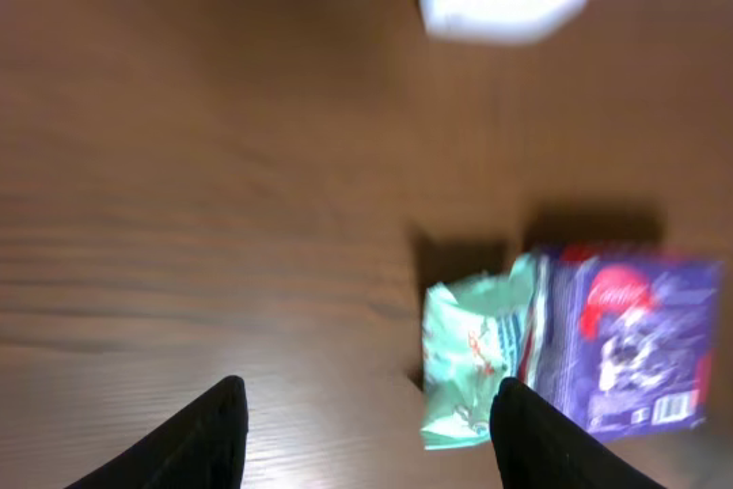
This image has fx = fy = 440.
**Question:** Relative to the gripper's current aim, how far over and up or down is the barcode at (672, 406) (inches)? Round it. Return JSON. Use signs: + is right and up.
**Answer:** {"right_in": 8, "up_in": -6}

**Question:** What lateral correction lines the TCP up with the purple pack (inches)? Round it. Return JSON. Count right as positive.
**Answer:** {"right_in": 6}

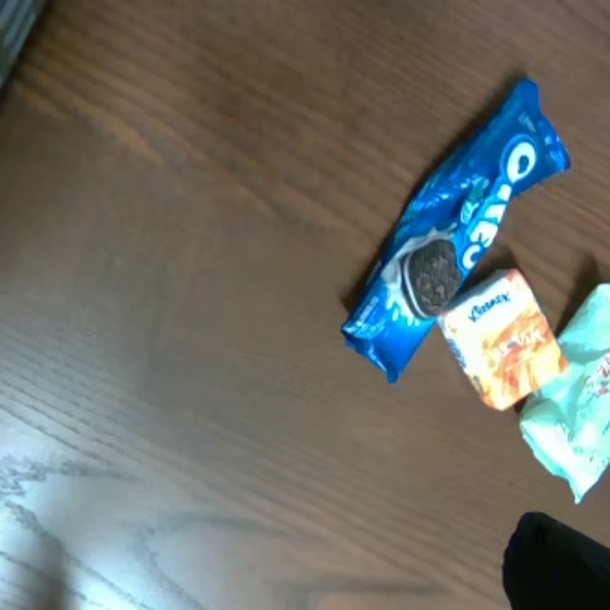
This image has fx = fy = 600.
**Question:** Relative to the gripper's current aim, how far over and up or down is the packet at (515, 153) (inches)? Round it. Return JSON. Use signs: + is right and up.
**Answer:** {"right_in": 7, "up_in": 1}

